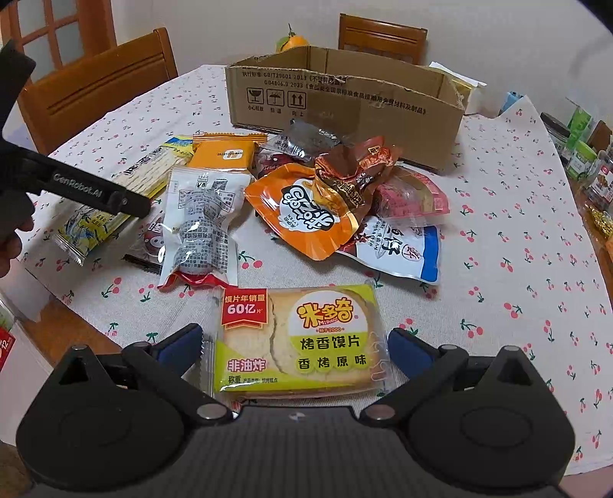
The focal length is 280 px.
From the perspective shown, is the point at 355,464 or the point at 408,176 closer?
the point at 355,464

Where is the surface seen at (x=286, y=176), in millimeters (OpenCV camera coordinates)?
(-7, -62, 199)

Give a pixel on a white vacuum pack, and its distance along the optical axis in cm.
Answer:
(201, 225), 17.3 cm

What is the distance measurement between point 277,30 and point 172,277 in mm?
1476

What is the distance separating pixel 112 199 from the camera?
0.524 feet

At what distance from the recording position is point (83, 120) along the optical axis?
15.74 inches

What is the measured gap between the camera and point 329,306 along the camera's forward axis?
0.14 meters

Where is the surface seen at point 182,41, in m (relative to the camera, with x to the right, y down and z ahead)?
(-0.684, -1.331, 1.225)

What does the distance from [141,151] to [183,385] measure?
31.4cm

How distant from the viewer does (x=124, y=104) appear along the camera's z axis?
481 millimetres

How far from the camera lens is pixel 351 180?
0.20 meters

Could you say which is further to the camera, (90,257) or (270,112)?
(270,112)

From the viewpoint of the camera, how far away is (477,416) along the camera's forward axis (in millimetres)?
47

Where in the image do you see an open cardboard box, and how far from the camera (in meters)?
(344, 100), 0.242 meters

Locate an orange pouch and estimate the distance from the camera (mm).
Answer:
(306, 215), 196 mm

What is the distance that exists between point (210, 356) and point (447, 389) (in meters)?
0.12

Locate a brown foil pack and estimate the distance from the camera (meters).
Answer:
(353, 172), 0.209 meters

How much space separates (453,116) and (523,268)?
15.0 centimetres

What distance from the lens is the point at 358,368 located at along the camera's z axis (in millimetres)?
123

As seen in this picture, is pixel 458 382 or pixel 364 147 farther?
pixel 364 147

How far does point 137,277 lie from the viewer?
0.570ft
